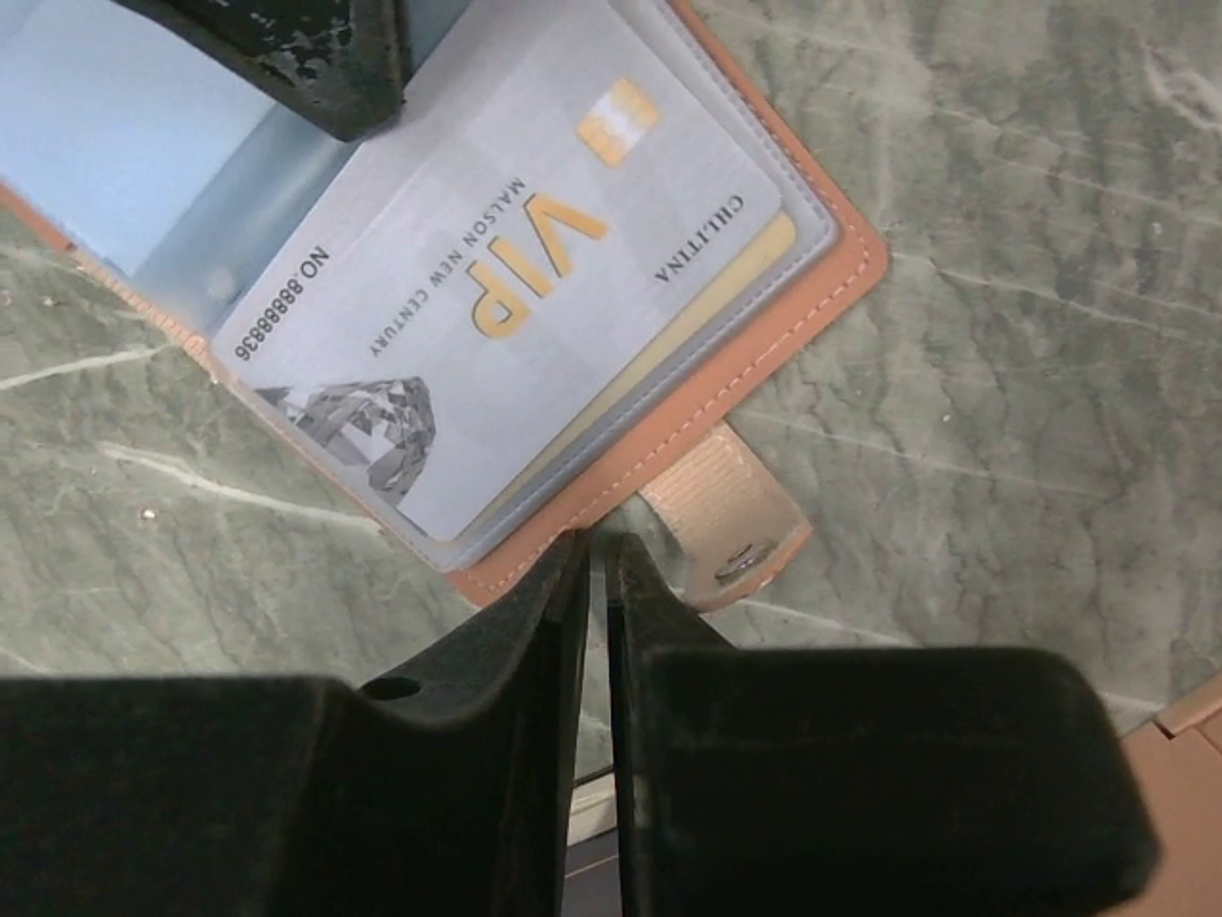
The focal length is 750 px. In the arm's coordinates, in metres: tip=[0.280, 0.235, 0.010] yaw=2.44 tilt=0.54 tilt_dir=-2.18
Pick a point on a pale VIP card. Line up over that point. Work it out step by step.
Pale VIP card: pixel (499, 253)
Spot straight below the gripper: (610, 534)
Gap right in the image ≈ -0.017 m
Gap up in the image ≈ 0.056 m
Image right, in the arm's axes = (cos(yaw), sin(yaw)) = (cos(2.44), sin(2.44)) = (-0.764, 0.645)
Image up, in the arm's axes = (-sin(yaw), cos(yaw)) = (-0.645, -0.764)
Move = gap right × image right + gap up × image up = -0.017 × (-0.764, 0.645) + 0.056 × (-0.645, -0.764) = (-0.023, -0.054) m
Target = tip + move = (0.280, 0.235) + (-0.023, -0.054) = (0.257, 0.181) m
Distance to move = √((-0.023)² + (-0.054)²) = 0.059 m
Lined up before the move (within 0.02 m)? 0.059 ≥ 0.02, so no
